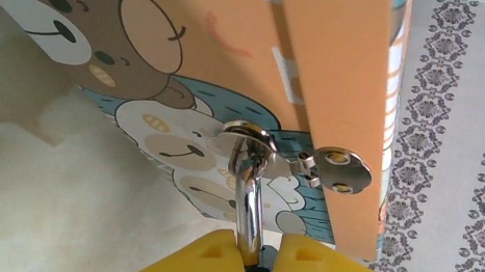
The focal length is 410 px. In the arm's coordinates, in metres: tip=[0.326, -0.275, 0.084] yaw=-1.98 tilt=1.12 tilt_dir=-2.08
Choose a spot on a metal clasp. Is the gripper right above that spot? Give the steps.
Metal clasp: pixel (338, 170)
Going straight down, the gripper lands at: (46, 170)
Offset right in the image ≈ 0.007 m
Offset up in the image ≈ 0.026 m
Image right, in the arm's axes = (cos(yaw), sin(yaw)) = (cos(-1.98), sin(-1.98)) = (-0.398, -0.917)
Image up, in the arm's axes = (-sin(yaw), cos(yaw)) = (0.917, -0.398)
Move = offset right × image right + offset up × image up = 0.007 × (-0.398, -0.917) + 0.026 × (0.917, -0.398) = (0.021, -0.017) m
Goal = tip + move = (0.326, -0.275) + (0.021, -0.017) = (0.347, -0.292) m
Distance to move = √(0.021² + (-0.017)²) = 0.027 m
Lined up (within 0.02 m)? 0.027 ≥ 0.02, so no
